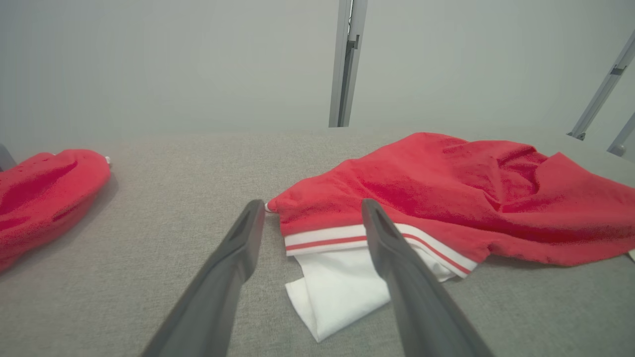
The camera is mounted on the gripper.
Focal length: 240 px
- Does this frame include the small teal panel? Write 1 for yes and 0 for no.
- 0
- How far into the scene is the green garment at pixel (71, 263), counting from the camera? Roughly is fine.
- There isn't a green garment in this view.
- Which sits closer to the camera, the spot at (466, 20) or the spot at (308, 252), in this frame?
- I'd say the spot at (308, 252).
